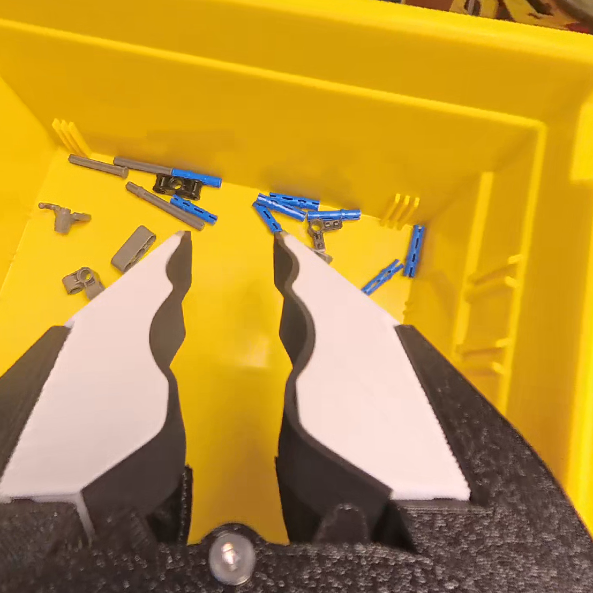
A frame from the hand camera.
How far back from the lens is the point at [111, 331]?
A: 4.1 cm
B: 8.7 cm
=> B: 8.7 cm
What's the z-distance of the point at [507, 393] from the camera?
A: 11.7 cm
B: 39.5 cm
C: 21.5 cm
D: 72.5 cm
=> A: 11.7 cm
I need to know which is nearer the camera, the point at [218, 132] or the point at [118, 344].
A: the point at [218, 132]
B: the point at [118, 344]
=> B: the point at [118, 344]
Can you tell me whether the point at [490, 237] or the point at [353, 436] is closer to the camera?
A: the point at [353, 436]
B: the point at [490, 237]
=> A: the point at [353, 436]
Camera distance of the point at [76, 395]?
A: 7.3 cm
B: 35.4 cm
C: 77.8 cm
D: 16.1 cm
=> A: 7.3 cm
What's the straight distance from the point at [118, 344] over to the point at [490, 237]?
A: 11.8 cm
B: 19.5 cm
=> A: 11.8 cm
